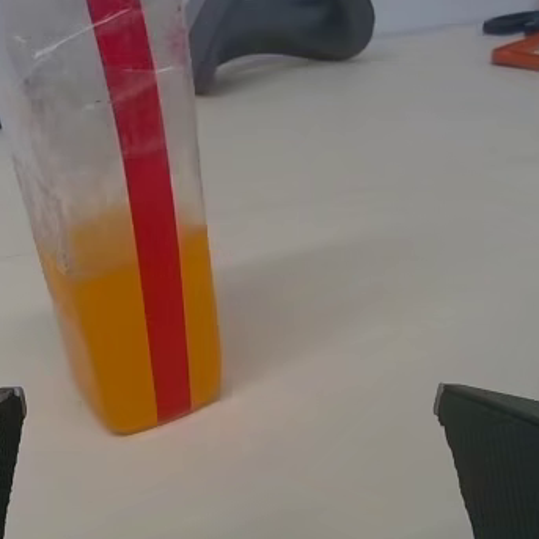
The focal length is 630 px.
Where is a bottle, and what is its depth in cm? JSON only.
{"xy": [90, 76], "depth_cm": 14.6}
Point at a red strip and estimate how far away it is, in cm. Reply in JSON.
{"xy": [162, 294], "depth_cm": 17.7}
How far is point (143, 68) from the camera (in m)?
0.148
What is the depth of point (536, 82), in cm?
47.7
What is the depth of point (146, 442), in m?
0.197
